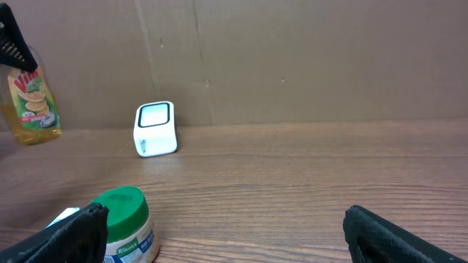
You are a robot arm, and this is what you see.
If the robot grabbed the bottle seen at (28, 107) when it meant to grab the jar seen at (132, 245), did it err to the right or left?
left
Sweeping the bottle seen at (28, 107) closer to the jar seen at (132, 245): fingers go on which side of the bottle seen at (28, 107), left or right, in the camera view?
left
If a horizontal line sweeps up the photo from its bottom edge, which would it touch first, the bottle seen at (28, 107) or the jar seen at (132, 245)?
the jar
